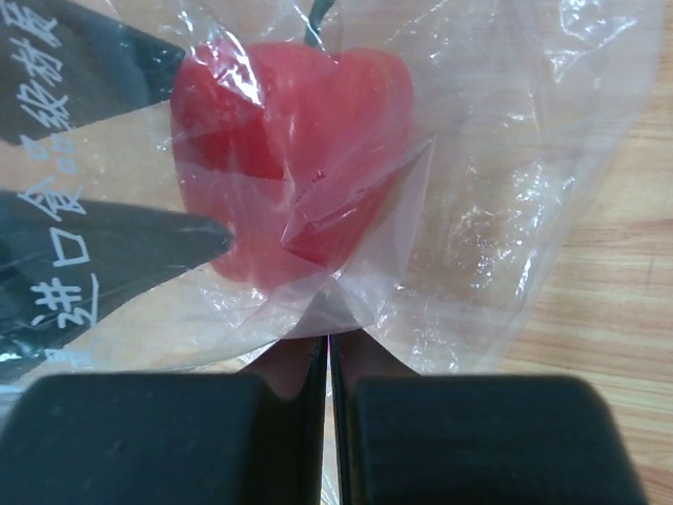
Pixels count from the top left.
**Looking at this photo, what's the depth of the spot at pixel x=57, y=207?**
I'd estimate 8.0 centimeters.

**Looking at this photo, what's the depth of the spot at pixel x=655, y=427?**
I'd estimate 15.1 centimeters.

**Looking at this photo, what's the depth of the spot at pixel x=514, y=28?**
I'd estimate 14.7 centimeters.

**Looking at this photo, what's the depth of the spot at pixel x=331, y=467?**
I'd estimate 6.1 centimeters.

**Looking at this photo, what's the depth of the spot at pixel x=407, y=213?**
I'd estimate 16.9 centimeters.

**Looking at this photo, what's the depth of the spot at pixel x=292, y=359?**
I'd estimate 8.6 centimeters.

